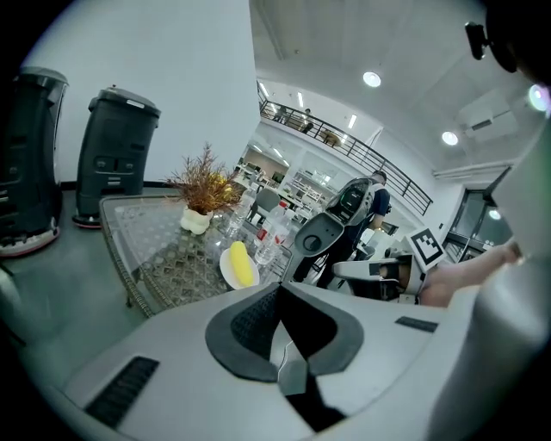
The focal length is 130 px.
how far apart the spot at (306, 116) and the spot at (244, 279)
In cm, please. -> 571.9 centimeters
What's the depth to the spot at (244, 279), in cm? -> 33.4 centimeters
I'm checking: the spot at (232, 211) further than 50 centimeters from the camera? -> yes
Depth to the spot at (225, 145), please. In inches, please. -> 86.5 inches
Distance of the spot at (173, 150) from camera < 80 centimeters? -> no
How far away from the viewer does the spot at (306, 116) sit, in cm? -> 413.4 centimeters
